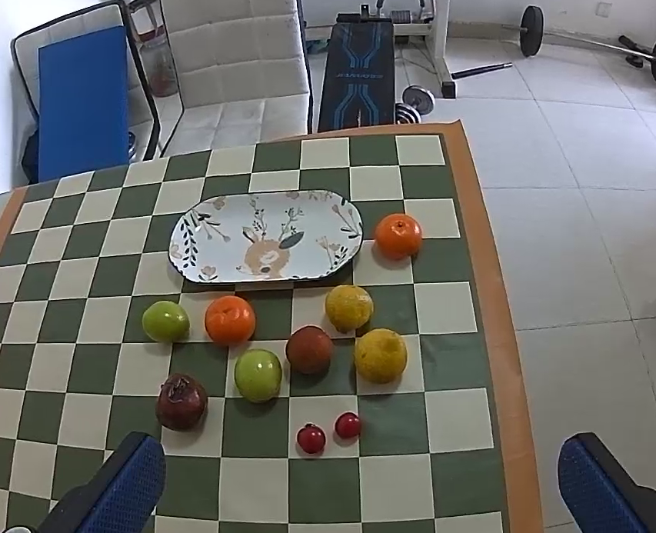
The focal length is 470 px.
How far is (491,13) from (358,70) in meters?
1.015

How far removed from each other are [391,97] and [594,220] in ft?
2.942

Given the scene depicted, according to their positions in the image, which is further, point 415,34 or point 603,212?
point 415,34

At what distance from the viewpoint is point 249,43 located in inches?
48.61

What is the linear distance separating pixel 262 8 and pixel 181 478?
1161 millimetres

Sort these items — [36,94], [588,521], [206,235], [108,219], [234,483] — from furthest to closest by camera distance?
[36,94]
[108,219]
[206,235]
[234,483]
[588,521]

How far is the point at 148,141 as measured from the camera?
1.320 m

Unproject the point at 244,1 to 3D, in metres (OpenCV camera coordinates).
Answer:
(-0.236, -0.727, 1.142)

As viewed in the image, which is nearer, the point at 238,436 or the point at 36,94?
the point at 238,436

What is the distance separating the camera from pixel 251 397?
0.516 metres

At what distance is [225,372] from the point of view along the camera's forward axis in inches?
22.10

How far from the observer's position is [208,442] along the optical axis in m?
0.512

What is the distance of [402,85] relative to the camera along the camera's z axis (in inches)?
81.43

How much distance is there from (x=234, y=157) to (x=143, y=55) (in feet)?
5.680

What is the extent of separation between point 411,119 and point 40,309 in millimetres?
1499

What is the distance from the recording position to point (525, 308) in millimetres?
1365

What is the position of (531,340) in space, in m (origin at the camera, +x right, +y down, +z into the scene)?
(0.601, 0.214, 1.301)

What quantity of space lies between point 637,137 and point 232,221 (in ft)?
6.628

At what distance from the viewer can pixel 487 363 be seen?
0.540 metres

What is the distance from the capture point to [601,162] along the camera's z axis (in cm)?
171.8

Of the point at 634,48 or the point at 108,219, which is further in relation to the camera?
the point at 634,48

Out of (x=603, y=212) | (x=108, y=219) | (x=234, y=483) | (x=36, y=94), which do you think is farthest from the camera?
(x=603, y=212)

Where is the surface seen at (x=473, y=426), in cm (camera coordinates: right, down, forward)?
(16.4, 18.0, 49.8)
